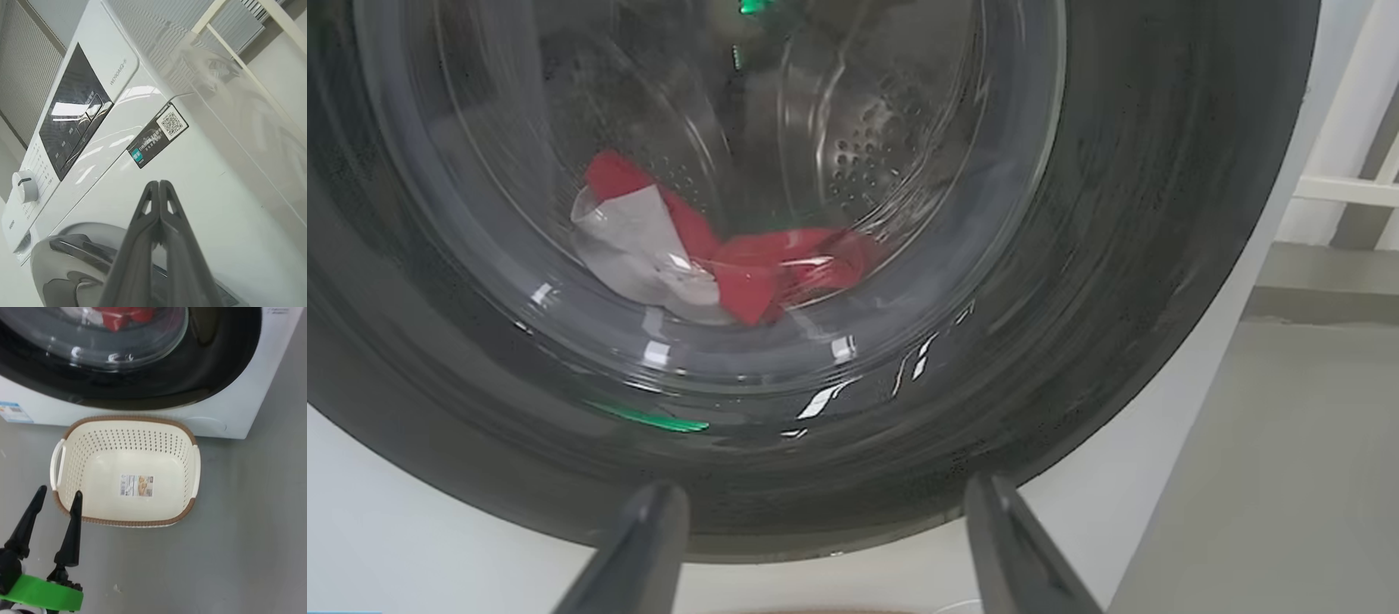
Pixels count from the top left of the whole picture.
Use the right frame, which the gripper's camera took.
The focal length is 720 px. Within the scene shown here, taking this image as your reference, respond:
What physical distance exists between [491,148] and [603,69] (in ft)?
0.218

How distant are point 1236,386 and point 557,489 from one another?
3.693ft

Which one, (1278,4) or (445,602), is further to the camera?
(445,602)

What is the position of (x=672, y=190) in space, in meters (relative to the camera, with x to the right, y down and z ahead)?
(-0.097, -0.061, 0.402)

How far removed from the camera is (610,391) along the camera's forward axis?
38.4 cm

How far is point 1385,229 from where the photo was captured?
1.386 metres

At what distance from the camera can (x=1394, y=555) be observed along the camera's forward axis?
0.847 m

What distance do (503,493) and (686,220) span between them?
176 millimetres

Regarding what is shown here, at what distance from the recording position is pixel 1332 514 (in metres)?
0.899

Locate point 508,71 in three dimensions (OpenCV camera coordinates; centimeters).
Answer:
(-15.9, -10.7, 34.8)

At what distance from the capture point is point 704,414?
393 millimetres

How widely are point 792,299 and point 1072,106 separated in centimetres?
17.7

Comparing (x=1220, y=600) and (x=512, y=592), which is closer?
(x=512, y=592)

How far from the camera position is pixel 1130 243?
1.182ft

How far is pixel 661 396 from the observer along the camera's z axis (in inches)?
15.38

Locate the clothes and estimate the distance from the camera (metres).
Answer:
(760, 273), 0.420 metres

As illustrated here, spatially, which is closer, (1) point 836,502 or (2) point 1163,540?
(1) point 836,502

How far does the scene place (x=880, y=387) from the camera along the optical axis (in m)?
0.402
